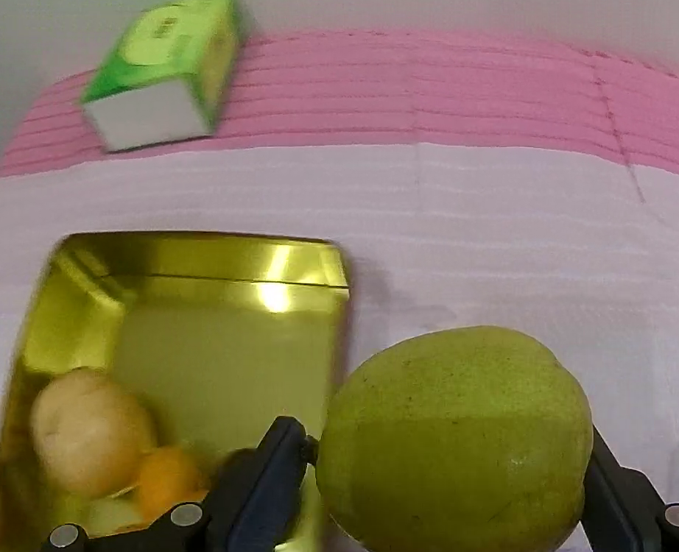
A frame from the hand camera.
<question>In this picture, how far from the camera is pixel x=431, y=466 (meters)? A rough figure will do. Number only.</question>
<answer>0.08</answer>
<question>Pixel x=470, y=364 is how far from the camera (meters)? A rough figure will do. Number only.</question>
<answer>0.08</answer>
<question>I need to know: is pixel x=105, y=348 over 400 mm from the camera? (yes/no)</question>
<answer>No</answer>
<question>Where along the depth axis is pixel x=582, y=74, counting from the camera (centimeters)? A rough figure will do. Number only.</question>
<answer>31</answer>
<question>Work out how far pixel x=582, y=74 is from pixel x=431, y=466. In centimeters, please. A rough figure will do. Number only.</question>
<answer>36</answer>
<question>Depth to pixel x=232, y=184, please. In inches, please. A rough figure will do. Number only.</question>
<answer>12</answer>
